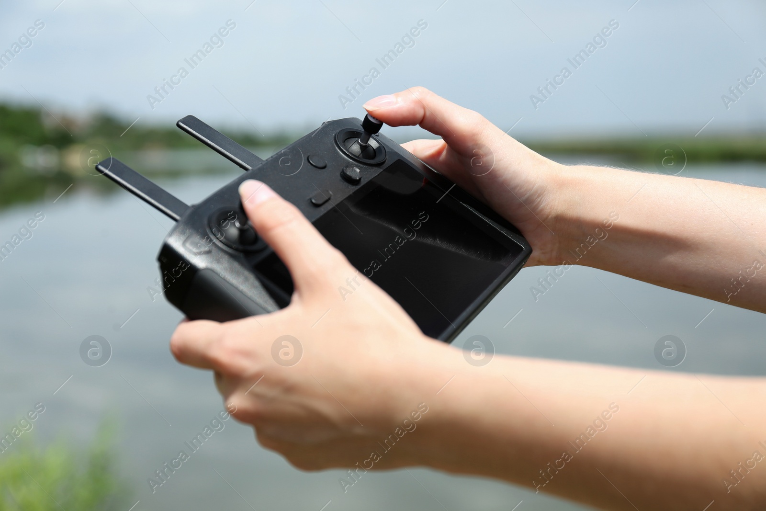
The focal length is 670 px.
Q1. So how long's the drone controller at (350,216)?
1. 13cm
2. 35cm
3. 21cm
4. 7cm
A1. 3.

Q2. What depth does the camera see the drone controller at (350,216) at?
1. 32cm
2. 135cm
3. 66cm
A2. 1.

